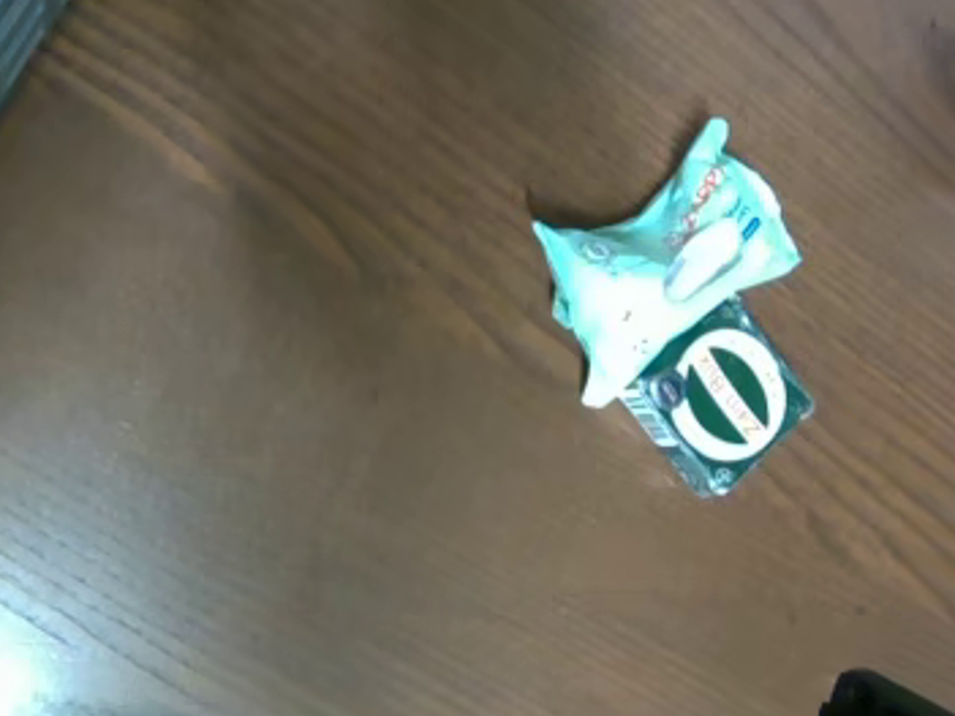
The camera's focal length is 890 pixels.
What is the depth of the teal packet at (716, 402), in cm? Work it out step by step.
Actual span ≈ 6.7 cm
Edge pixels: (661, 447), (778, 354)
Span in the image = √((778 − 661)² + (447 − 354)²) = 149 px
Depth = focal length × actual span / span in the image = 890 × 6.7 / 149 = 40.0 cm
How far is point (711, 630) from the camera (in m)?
0.40
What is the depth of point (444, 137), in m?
0.37
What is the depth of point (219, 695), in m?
0.35
